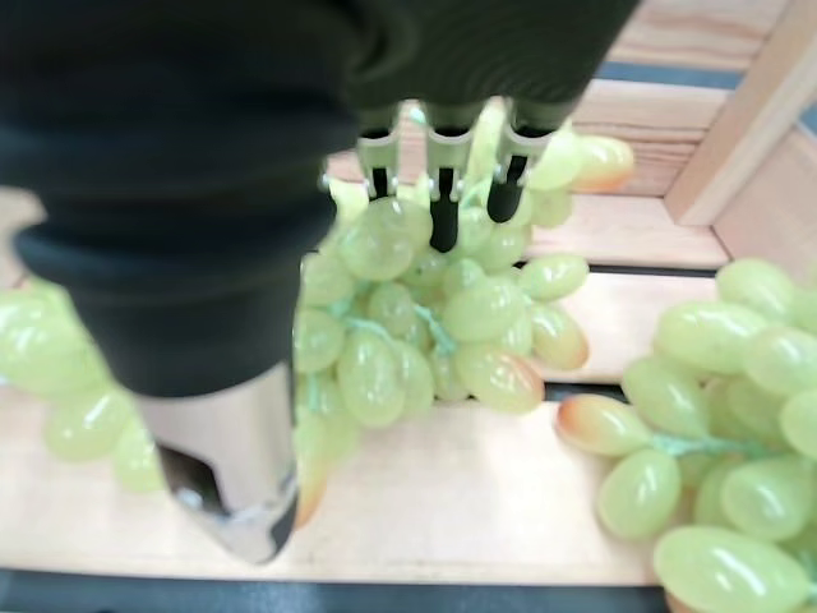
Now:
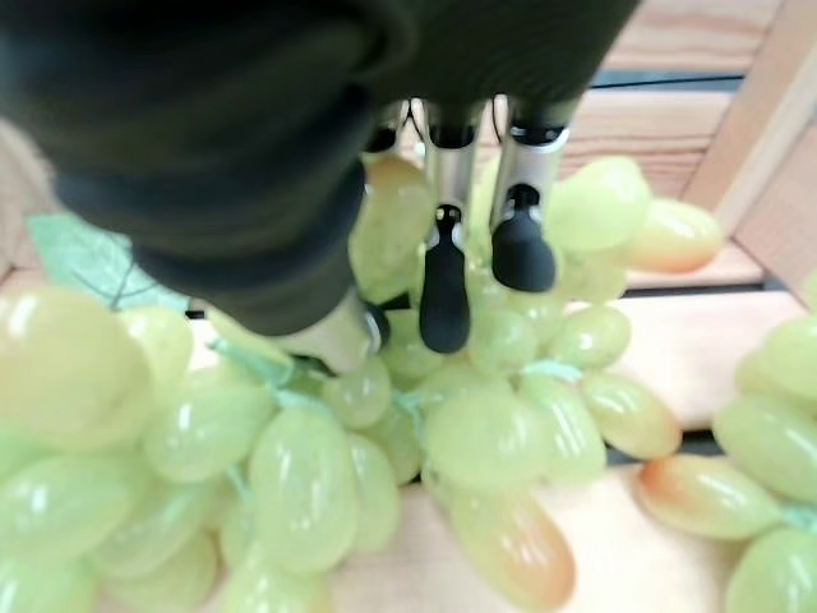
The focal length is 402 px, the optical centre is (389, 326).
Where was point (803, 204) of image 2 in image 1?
[773, 204]
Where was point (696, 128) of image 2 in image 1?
[692, 121]
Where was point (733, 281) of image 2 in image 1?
[698, 266]
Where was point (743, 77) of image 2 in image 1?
[741, 78]
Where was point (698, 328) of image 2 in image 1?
[652, 304]
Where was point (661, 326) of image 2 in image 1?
[620, 298]
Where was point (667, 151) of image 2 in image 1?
[663, 140]
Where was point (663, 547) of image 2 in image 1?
[567, 459]
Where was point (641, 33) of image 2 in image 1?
[646, 31]
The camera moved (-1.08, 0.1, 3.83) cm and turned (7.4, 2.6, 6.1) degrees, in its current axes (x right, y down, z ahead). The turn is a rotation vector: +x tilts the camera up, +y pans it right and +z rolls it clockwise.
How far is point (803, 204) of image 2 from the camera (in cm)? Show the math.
In image 1: (773, 204)
Lens distortion: small
Corrected for the turn = (773, 204) rotated by (-7.4, -2.6, -6.1) degrees = (716, 227)
Shift in x = 716 - 803 = -87 px
Pixels from centre = 716 - 389 = 327 px
Depth = (focal length * move right - pixels from centre * move ahead) / shift = (402 * (-1.08) - 327 * 3.83) / (-87) = (-434.16 - 1252.41) / (-87) = -1686.57 / (-87) = 19.4 cm
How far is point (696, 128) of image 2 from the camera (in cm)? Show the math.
In image 1: (692, 121)
Lens distortion: small
Corrected for the turn = (692, 121) rotated by (-7.4, -2.6, -6.1) degrees = (630, 161)
Shift in x = 630 - 696 = -66 px
Pixels from centre = 630 - 389 = 241 px
Depth = (focal length * move right - pixels from centre * move ahead) / shift = (402 * (-1.08) - 241 * 3.83) / (-66) = (-434.16 - 923.03) / (-66) = -1357.19 / (-66) = 20.6 cm
